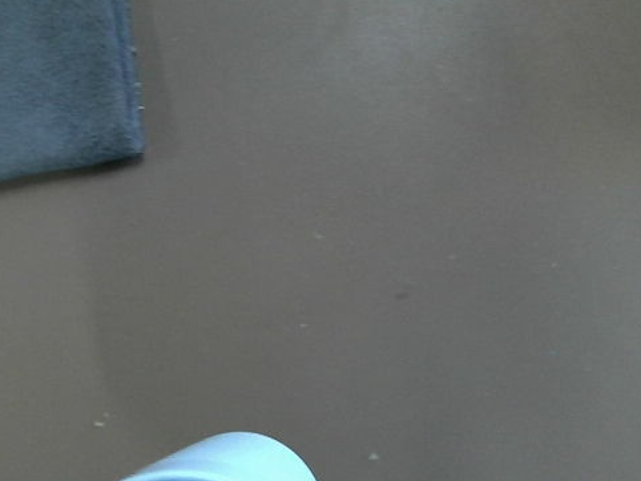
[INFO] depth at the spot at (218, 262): 275 millimetres
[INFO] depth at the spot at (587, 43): 274 millimetres
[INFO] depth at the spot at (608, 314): 256 millimetres
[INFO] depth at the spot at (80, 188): 287 millimetres
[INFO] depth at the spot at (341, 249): 271 millimetres
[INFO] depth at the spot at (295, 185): 277 millimetres
